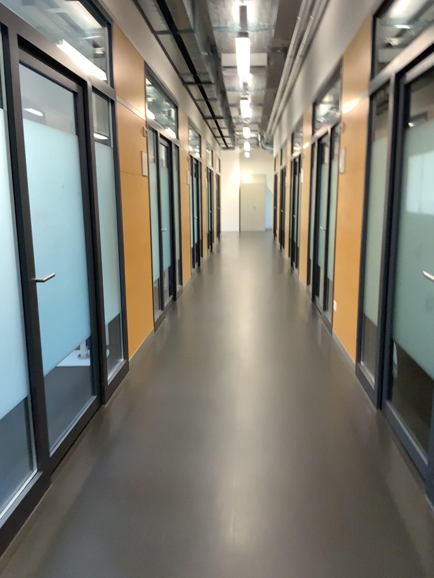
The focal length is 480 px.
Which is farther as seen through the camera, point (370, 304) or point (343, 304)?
point (343, 304)

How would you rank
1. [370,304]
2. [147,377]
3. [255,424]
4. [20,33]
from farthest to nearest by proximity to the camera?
[147,377]
[370,304]
[255,424]
[20,33]

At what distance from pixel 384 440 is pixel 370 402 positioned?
0.53m

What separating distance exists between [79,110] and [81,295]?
1128 mm

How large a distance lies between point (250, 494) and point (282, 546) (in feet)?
1.17

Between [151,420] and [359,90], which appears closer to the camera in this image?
[151,420]

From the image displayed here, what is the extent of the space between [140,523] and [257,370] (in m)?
1.95

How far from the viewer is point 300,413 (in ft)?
10.3

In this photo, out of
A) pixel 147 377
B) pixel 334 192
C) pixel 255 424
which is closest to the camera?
pixel 255 424

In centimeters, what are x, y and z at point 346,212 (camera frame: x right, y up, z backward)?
(109, 64, -412)

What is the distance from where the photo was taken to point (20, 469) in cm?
255

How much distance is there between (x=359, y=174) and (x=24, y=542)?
10.6 feet

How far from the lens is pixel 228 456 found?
2.62 meters

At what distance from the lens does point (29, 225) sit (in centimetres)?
214

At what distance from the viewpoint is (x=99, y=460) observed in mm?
2590

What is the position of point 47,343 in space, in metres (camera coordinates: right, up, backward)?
(-0.85, -0.28, -2.40)

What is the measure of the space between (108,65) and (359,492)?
124 inches

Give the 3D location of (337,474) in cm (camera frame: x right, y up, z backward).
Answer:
(60, -95, -244)

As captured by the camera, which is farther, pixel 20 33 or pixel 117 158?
pixel 117 158

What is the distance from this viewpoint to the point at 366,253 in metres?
3.57

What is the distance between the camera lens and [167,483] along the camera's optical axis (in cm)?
237

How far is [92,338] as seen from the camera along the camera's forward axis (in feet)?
10.3

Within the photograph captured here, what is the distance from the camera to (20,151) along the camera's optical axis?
2090 millimetres
